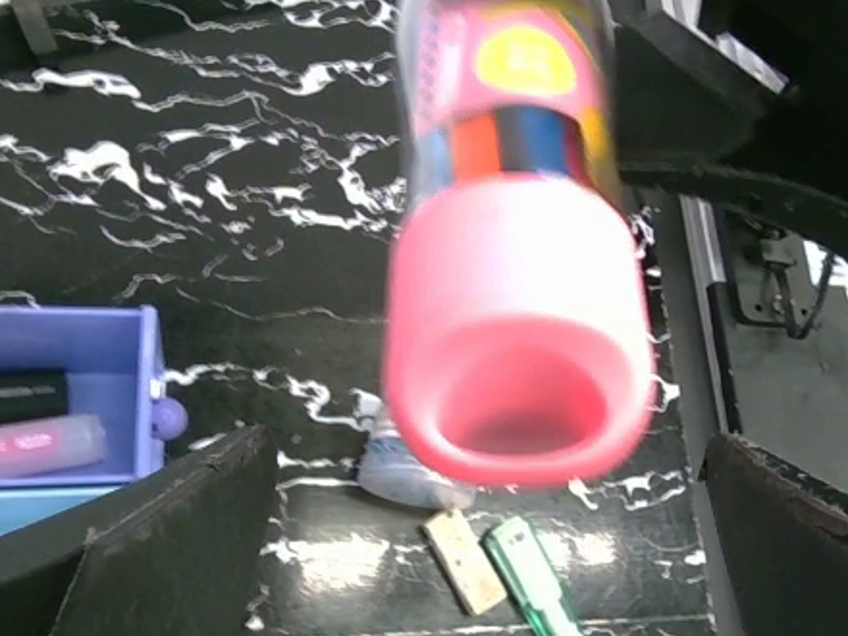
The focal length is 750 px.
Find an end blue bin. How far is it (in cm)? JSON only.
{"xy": [106, 347], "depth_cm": 34.5}
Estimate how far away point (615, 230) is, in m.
0.120
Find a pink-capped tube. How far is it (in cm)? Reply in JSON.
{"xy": [519, 353], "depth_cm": 10.6}
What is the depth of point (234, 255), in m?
0.418
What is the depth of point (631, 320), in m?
0.109
